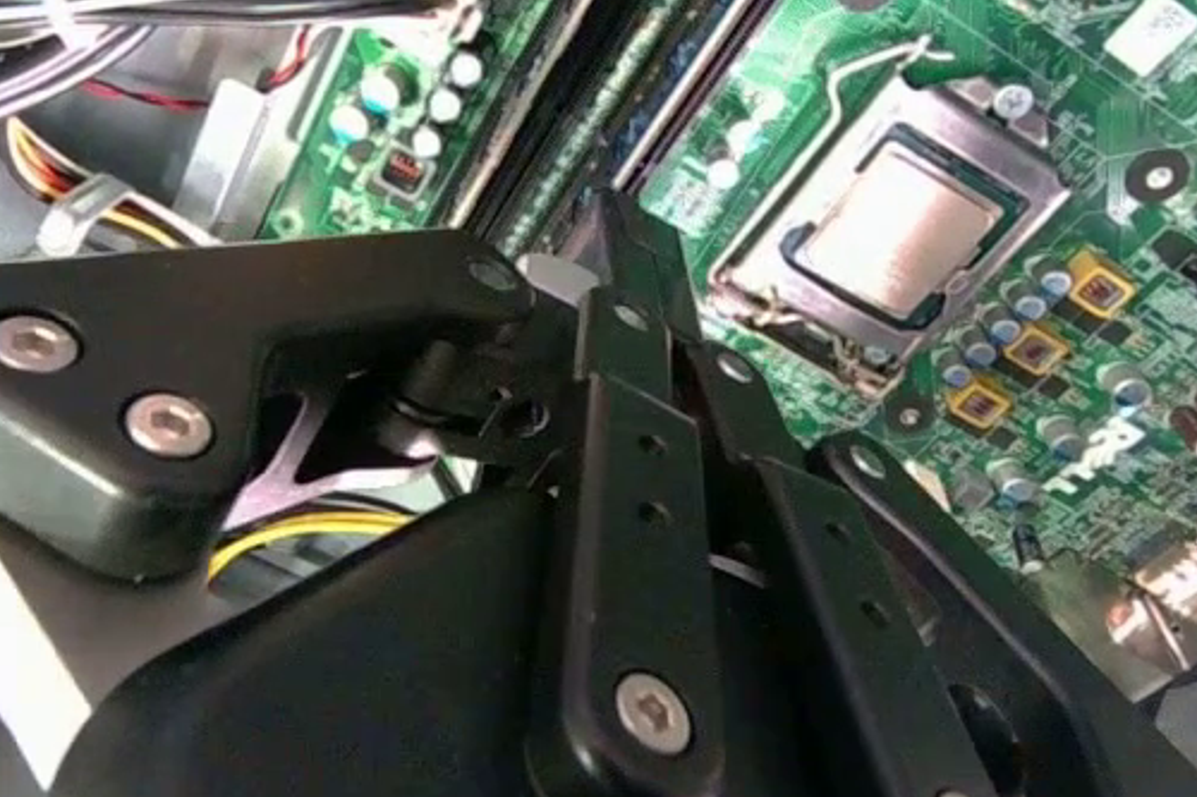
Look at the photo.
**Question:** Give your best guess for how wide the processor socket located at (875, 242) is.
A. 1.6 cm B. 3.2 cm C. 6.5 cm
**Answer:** C

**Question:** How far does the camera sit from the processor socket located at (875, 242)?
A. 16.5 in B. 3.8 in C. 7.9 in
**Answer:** C

